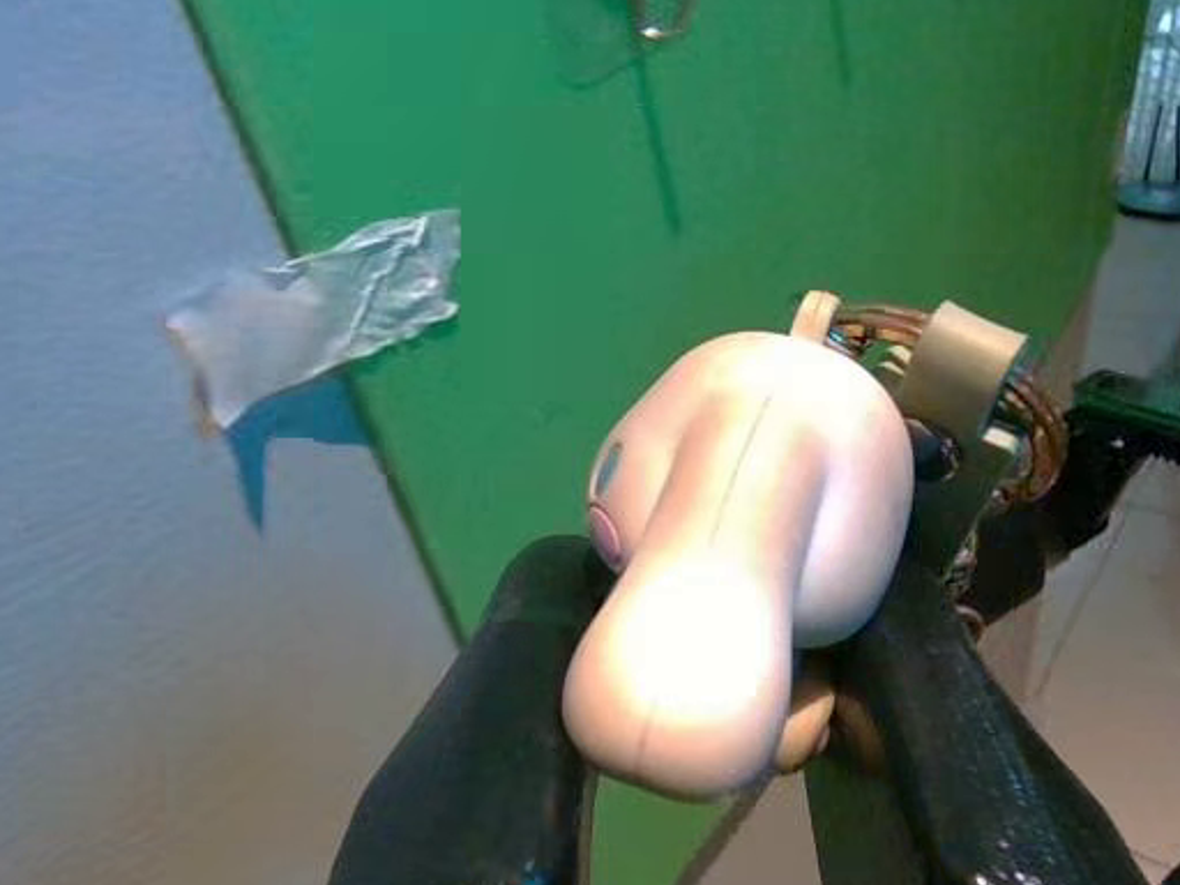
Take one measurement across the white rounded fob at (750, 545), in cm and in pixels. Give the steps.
Real size ~ 2.5 cm
Edge pixels: (590, 525), (894, 563)
Apparent size = sqrt((894 - 590)**2 + (563 - 525)**2) = 306 px
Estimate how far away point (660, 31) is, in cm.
24.0
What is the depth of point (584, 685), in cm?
6.6
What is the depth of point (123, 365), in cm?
17.2
